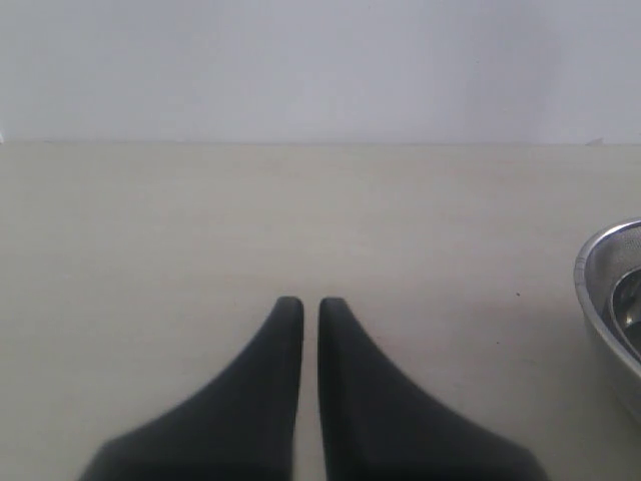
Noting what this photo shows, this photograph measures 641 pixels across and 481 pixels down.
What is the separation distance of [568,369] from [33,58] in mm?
680

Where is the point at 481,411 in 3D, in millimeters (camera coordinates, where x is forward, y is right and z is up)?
(317, 104, -123)

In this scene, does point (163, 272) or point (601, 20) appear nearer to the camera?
point (163, 272)

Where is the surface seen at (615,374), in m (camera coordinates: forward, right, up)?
(0.279, 0.166, -0.087)

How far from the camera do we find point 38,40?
2.030 ft

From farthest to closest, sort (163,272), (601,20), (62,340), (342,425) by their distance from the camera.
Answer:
(601,20)
(163,272)
(62,340)
(342,425)

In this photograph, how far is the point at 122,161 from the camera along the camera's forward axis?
0.645 metres

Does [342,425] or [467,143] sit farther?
[467,143]

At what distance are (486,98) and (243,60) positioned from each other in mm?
316

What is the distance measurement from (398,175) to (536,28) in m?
0.238

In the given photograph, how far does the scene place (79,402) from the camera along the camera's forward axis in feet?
1.071

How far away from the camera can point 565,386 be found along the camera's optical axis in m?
0.333

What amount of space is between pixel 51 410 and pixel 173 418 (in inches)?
12.45

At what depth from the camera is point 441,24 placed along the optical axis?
0.595 m

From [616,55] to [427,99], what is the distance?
230mm

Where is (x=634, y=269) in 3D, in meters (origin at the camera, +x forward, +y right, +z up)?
(0.352, 0.223, -0.036)

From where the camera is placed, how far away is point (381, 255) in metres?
0.463

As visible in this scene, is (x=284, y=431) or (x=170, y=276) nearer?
(x=284, y=431)

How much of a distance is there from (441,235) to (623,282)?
0.173 m

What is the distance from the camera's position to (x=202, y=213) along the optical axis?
52.9cm

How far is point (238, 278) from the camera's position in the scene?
0.436 m

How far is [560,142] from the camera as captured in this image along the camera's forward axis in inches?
26.61

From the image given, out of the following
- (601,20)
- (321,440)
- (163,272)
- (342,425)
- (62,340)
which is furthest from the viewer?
(601,20)
